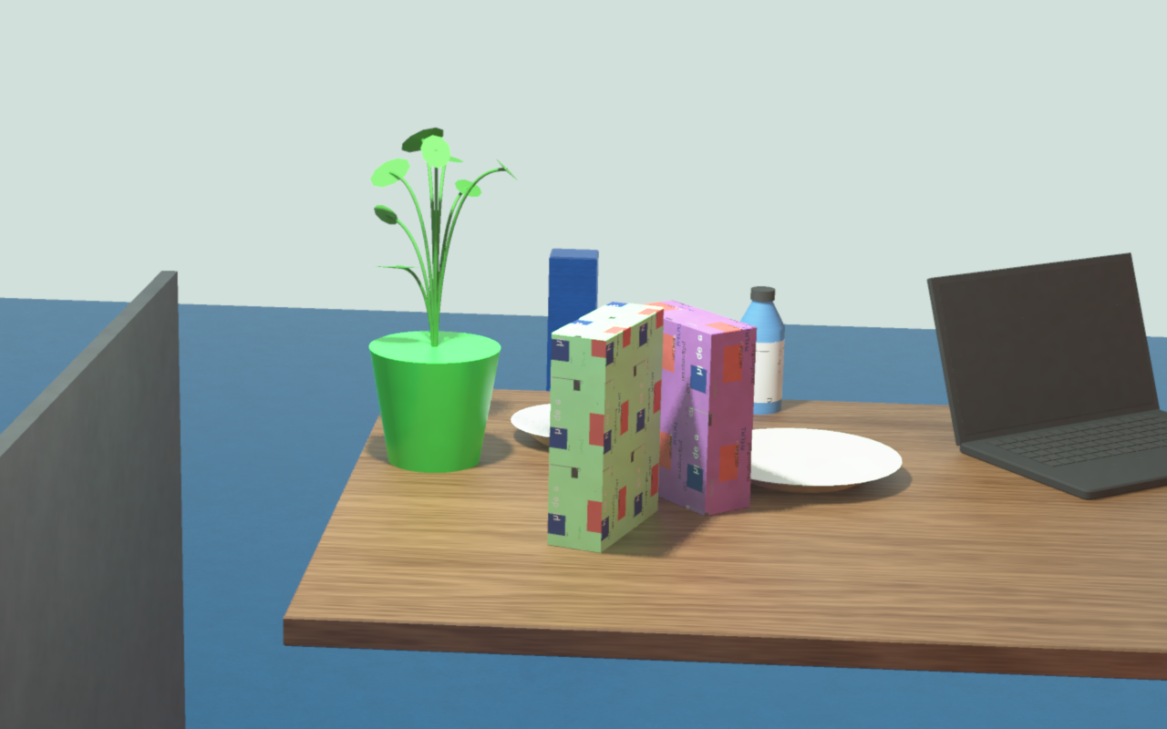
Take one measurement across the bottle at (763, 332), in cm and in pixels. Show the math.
Physical size ≈ 15.7 cm
Edge pixels: (757, 286), (774, 412)
Apparent size = √((774 − 757)² + (412 − 286)²) = 127 px
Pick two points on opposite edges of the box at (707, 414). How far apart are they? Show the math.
Physical size ≈ 22.1 cm
Edge pixels: (697, 308), (717, 513)
Apparent size = √((717 − 697)² + (513 − 308)²) = 206 px
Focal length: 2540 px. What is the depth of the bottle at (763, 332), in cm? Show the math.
Distance = focal length × physical size ÷ apparent size = 2540 × 15.7 ÷ 127 = 314.0 cm
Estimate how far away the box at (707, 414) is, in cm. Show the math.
Distance = focal length × physical size ÷ apparent size = 2540 × 22.1 ÷ 206 = 272.5 cm
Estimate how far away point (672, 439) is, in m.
2.727
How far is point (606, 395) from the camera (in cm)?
253.5
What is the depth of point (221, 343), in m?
7.210
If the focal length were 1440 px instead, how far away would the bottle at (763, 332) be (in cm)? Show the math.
Distance = focal length × physical size ÷ apparent size = 1440 × 15.7 ÷ 127 = 178.0 cm
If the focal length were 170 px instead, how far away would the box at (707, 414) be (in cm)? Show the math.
Distance = focal length × physical size ÷ apparent size = 170 × 22.1 ÷ 206 = 18.2 cm
